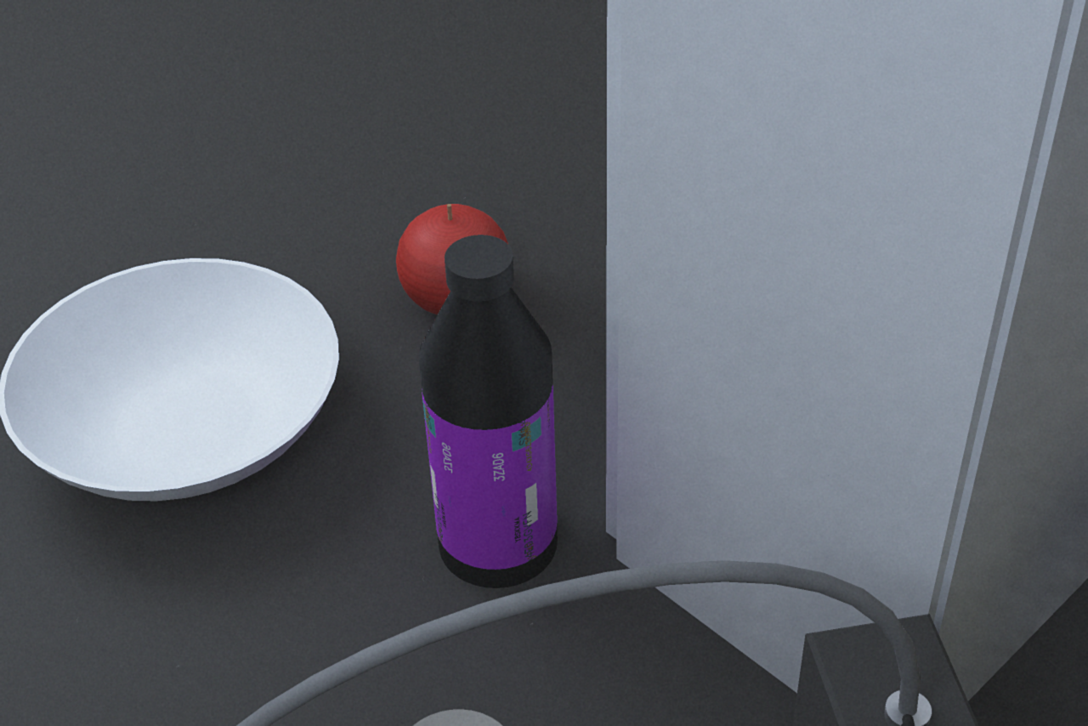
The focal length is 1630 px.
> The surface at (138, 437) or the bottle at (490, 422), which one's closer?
The bottle at (490, 422)
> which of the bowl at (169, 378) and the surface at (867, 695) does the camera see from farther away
The bowl at (169, 378)
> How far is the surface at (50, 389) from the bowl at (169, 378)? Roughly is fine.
7cm
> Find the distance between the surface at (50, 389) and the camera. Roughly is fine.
90cm
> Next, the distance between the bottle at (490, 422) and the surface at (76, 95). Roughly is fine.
56cm
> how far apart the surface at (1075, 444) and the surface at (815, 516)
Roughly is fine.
11cm
